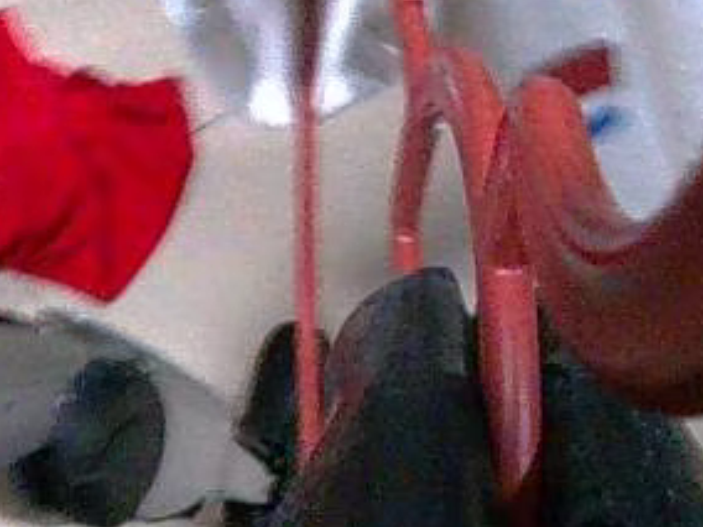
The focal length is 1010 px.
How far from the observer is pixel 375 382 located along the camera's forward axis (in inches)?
2.81

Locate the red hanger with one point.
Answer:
(478, 181)

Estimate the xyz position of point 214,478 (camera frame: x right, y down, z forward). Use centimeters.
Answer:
(-7.8, 12.3, 58.4)

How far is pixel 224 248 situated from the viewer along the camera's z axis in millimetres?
810

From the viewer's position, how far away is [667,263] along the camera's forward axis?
62mm

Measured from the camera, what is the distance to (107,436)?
0.441 metres

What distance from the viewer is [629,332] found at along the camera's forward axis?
2.44 inches

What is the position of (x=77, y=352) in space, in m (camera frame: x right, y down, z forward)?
(-0.120, 0.039, 0.448)

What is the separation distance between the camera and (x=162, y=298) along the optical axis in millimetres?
823

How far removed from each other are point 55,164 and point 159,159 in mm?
96

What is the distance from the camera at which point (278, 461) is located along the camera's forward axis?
0.748m

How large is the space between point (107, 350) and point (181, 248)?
363 millimetres

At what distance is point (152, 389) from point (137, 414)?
0.051 feet

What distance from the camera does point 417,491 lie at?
62 mm

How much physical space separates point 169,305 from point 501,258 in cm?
76.2
